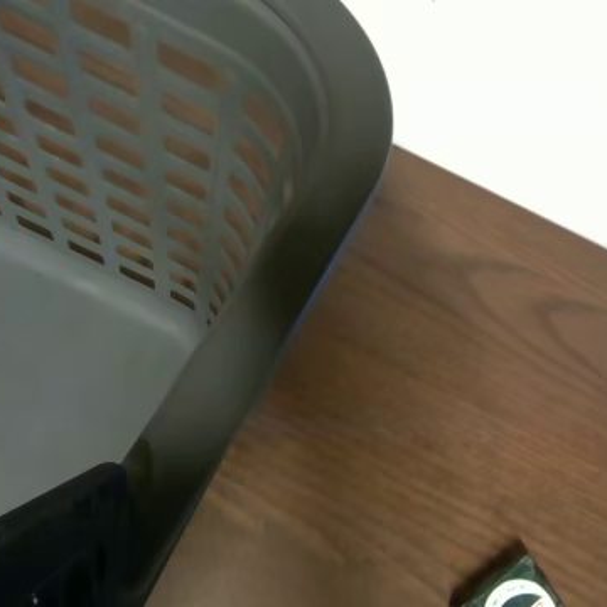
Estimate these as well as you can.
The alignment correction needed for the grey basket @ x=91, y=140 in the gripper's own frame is 13.7 cm left and 2.9 cm up.
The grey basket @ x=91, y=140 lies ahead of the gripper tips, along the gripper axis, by 19.0 cm.
